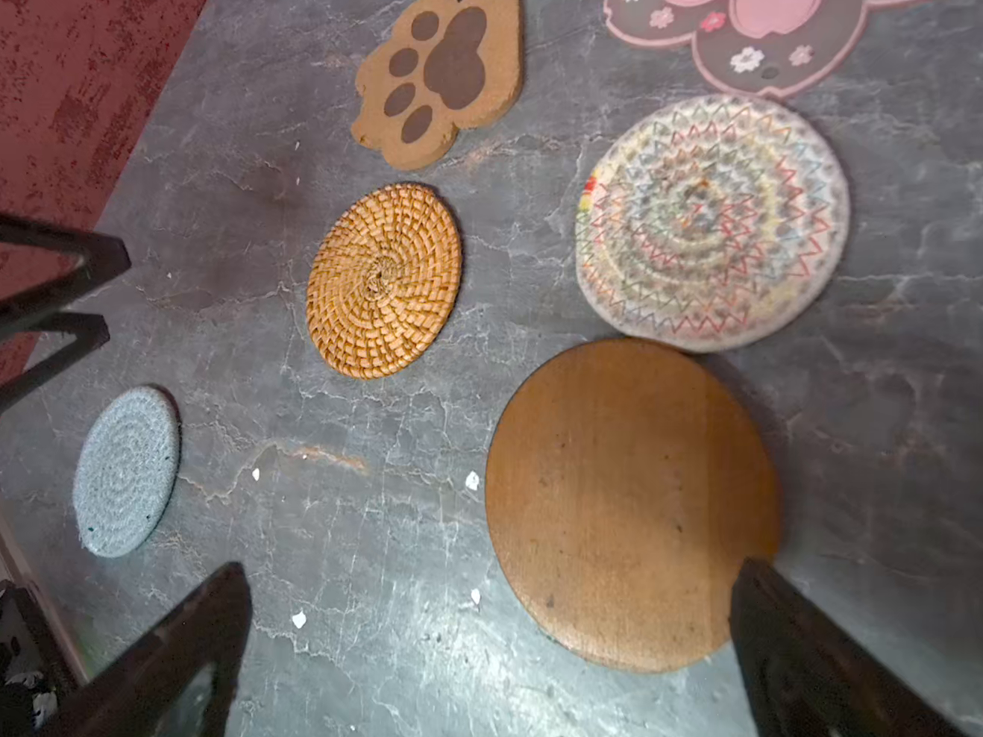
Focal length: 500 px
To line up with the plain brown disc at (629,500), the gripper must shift right.
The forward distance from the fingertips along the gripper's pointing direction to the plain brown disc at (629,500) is 0.07 m.
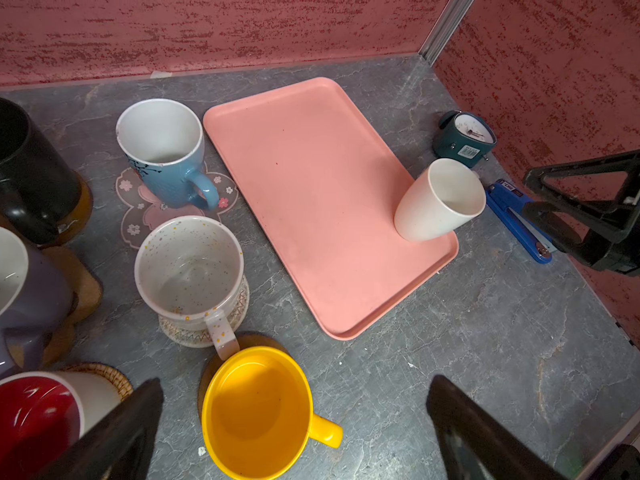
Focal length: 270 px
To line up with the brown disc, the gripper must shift left.
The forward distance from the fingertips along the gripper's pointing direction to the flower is 0.27 m.
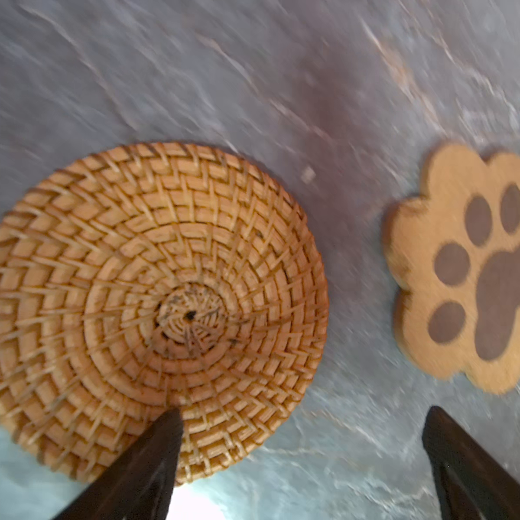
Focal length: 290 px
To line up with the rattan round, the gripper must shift left.
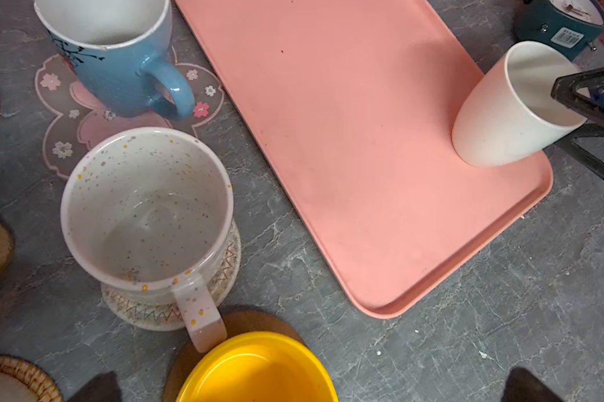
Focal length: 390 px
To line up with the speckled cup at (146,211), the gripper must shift left.
